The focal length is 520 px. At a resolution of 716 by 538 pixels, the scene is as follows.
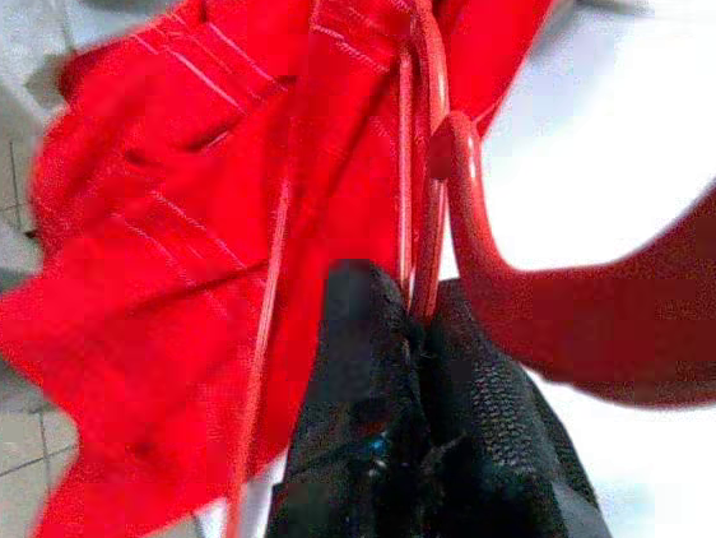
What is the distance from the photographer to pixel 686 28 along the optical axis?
28.1 cm

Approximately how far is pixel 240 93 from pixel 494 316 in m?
0.16

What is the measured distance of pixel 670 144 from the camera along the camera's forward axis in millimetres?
233

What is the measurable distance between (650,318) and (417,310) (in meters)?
0.04

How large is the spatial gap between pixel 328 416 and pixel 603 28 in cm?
29.3

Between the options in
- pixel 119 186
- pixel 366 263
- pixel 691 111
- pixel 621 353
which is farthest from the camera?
pixel 691 111

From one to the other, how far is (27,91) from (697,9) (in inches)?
28.65

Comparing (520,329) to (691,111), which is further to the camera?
(691,111)

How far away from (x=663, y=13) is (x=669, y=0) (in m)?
0.02

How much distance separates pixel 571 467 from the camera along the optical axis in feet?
0.21

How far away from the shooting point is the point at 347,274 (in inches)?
3.30

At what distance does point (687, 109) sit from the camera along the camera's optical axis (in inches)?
9.71

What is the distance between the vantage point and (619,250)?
0.20 meters

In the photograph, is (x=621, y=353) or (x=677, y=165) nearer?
(x=621, y=353)

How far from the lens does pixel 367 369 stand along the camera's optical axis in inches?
2.54

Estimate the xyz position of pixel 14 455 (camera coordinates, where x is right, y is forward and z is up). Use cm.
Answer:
(-53.3, 82.4, -29.0)

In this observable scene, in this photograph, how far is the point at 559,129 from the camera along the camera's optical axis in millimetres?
229

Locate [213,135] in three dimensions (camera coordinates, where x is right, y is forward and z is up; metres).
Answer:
(-0.054, 0.192, 0.050)

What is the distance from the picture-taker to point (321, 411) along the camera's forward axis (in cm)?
6.2

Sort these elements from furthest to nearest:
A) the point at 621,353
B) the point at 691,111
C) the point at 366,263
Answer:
the point at 691,111, the point at 366,263, the point at 621,353

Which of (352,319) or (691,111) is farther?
(691,111)

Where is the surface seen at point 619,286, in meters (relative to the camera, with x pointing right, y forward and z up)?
(0.029, 0.057, -0.002)
